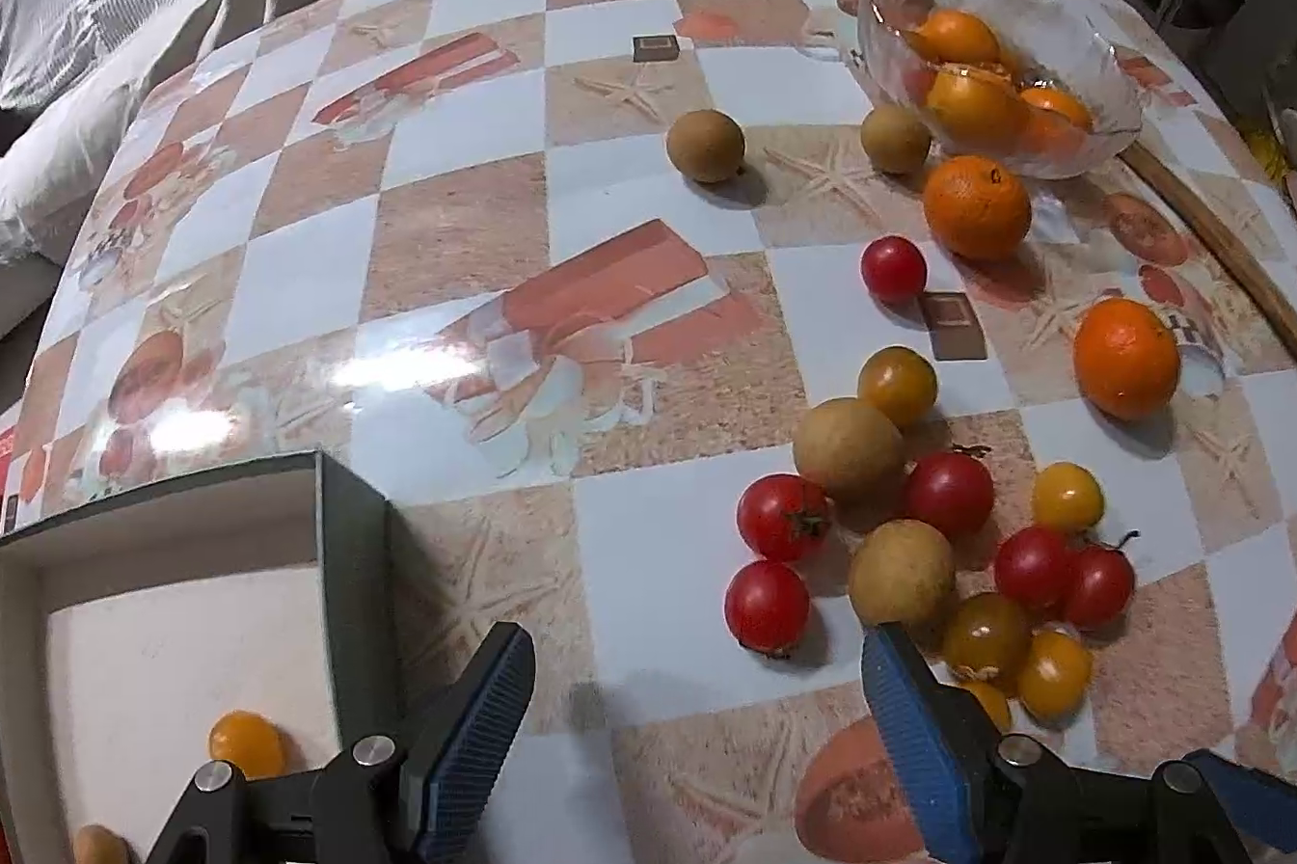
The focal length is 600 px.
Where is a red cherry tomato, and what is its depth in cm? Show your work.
Position in the image: (780, 516)
Opposite edges: (737, 518), (830, 518)
Apparent size = 830 - 737 = 93 px
True size ≈ 2.1 cm
Distance = focal length × true size / apparent size = 600 × 2.1 / 93 = 13.5 cm
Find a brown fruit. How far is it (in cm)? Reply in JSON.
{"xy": [705, 146], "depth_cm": 16.4}
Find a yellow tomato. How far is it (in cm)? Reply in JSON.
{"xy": [1065, 499], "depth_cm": 13.3}
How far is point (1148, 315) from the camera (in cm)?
13.7
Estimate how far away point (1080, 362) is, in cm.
15.4
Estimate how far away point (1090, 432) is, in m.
0.158
